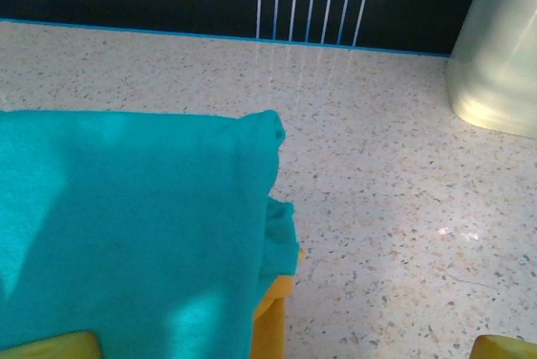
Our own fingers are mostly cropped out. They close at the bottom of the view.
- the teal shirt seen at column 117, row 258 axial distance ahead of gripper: 1.1 cm.
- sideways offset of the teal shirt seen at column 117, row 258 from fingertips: Left 4.2 cm.
